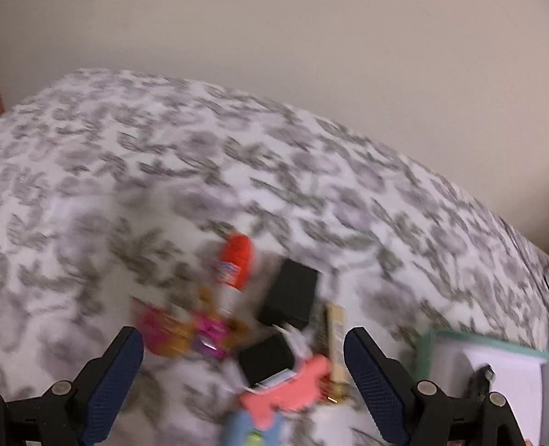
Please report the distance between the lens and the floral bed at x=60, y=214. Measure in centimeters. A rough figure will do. Around 24 centimeters
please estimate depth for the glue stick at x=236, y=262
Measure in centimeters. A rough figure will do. Around 23 centimeters
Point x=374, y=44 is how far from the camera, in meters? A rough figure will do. Around 0.37 meters
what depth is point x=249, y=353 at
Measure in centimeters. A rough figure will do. Around 16 centimeters
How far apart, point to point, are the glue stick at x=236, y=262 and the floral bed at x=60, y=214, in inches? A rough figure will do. Around 8 inches
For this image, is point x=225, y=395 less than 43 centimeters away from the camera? Yes
